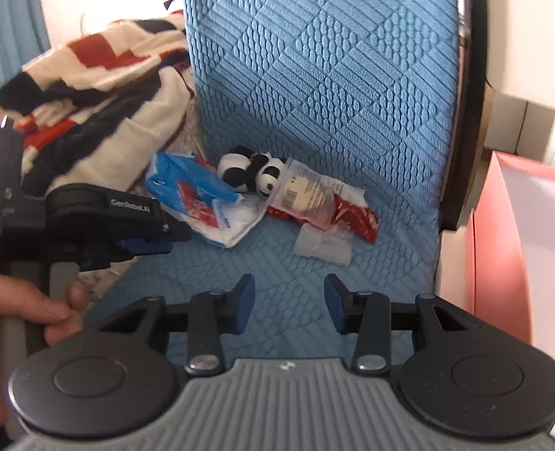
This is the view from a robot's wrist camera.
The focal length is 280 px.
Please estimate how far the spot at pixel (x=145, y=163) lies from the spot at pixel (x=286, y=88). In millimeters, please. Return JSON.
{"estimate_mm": 210}
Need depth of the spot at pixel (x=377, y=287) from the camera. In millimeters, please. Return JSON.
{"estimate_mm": 284}
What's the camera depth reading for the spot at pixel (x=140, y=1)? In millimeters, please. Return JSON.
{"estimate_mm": 1038}
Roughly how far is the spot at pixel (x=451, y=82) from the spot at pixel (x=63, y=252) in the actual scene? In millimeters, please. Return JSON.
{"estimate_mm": 373}
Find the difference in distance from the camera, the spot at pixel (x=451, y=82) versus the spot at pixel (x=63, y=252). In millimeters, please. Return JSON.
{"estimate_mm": 89}
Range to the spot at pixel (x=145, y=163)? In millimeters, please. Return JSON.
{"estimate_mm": 344}
